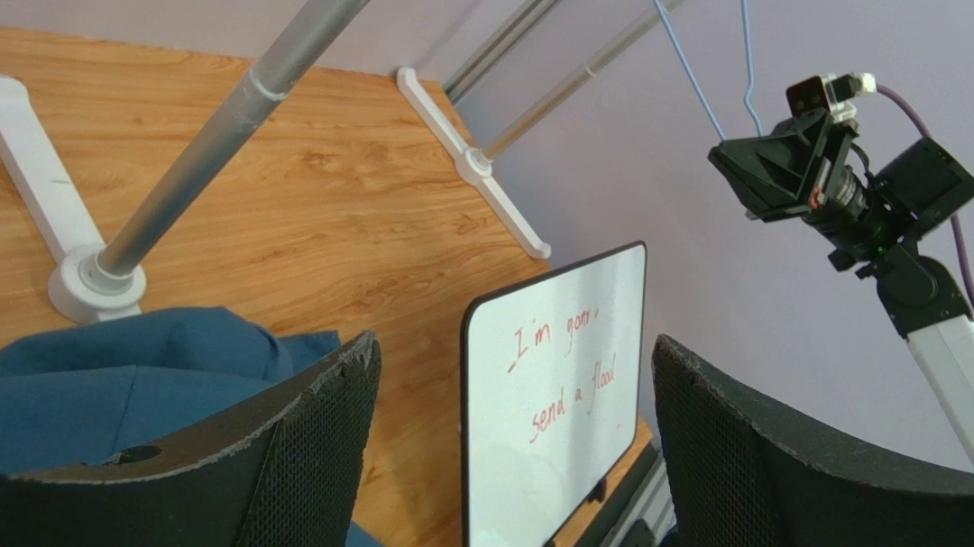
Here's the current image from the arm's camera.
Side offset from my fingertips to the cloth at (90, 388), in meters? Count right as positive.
-0.239
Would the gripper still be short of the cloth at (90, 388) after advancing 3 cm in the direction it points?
yes
